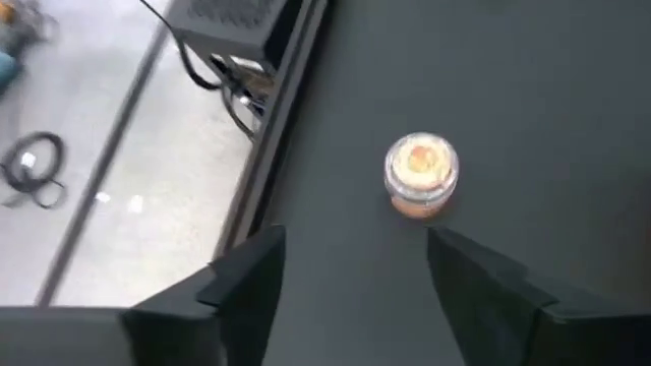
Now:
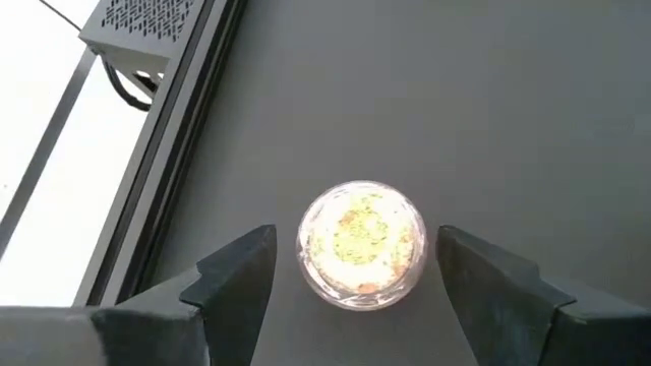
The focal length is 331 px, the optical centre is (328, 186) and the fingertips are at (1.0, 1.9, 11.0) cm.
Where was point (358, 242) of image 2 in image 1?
[420, 162]
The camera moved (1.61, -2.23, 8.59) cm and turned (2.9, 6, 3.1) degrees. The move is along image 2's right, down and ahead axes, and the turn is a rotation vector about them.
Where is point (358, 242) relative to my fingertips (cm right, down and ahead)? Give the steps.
Match in image 1: (420, 162)
Lens distortion: small
Corrected for the turn = (420, 162) rotated by (-2.9, -6, -3.1) degrees = (382, 175)
Shift in y = 175 − 242 = -67 px
Pixels from centre = 175 − 186 = -11 px
Depth = (focal length × move down − pixels from centre × move ahead) / shift = (331 × (-2.23) − (-11) × 8.59) / (-67) = (-738.13 − (-94.49)) / (-67) = -643.64 / (-67) = 9.6 cm
Right of the camera = (x − centre x) × depth / focal length = (358 − 328) × 9.6 / 331 = 0.9 cm
Down from the camera = (y − centre y) × depth / focal length = (242 − 186) × 9.6 / 331 = 1.6 cm
From the fingertips = (right, down, depth) − fingertips = (0.9, 1.6, 9.6) − (1.0, 1.9, 11.0) = (-0.1, -0.3, -1.4) cm
Between the fingers? yes
